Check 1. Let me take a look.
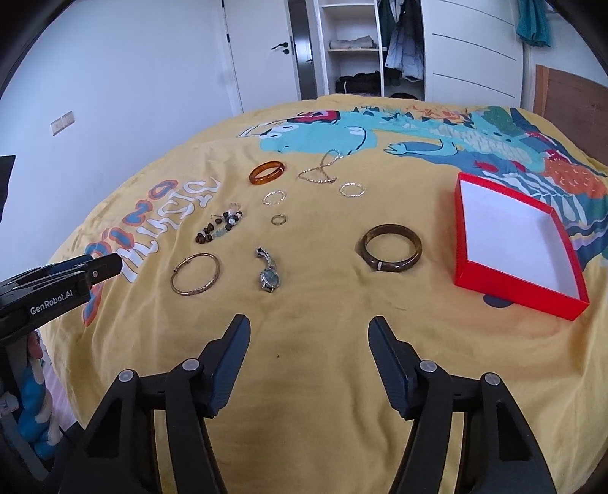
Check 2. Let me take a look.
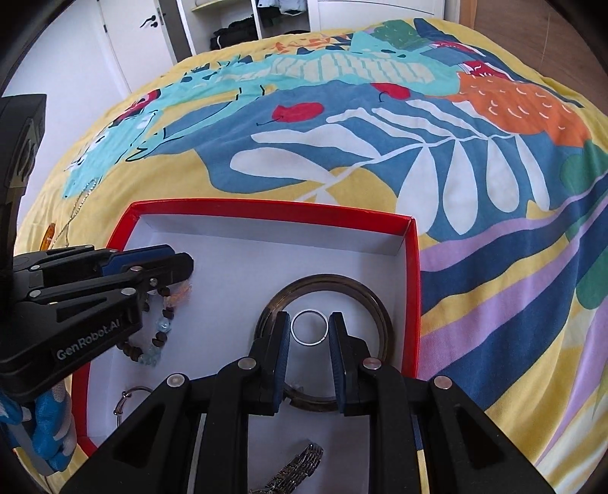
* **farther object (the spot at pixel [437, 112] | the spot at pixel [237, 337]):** The spot at pixel [437, 112]
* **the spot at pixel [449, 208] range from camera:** 155mm
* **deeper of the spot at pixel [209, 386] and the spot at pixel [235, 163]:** The spot at pixel [235, 163]
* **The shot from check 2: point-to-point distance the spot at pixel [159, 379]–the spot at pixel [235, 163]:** 190mm
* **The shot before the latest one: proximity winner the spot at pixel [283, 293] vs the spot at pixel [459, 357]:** The spot at pixel [459, 357]
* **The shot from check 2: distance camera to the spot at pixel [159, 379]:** 119mm
